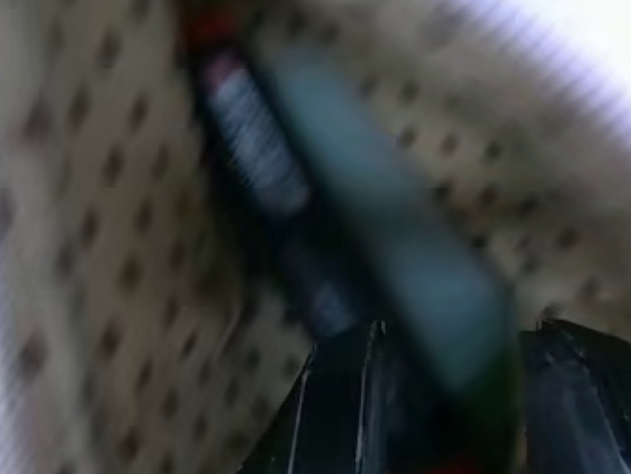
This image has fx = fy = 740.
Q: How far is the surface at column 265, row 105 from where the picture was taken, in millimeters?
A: 130 millimeters
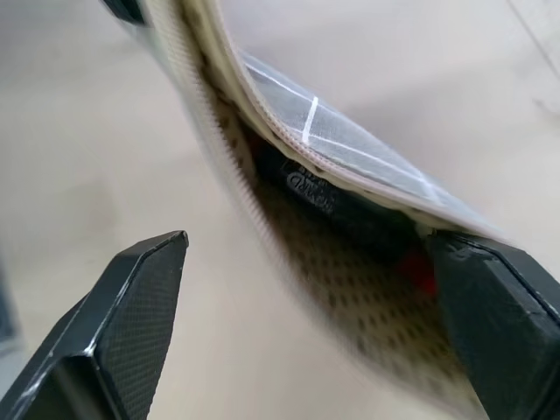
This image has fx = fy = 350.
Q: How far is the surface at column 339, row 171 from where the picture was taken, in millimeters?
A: 86 millimeters
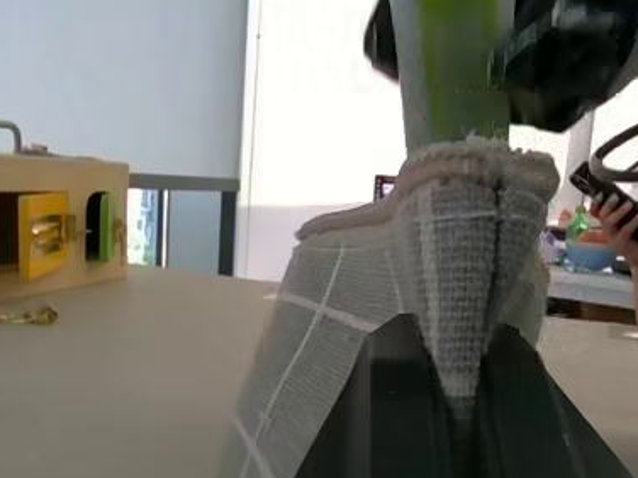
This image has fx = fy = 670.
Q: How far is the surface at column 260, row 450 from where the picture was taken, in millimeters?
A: 155 millimeters
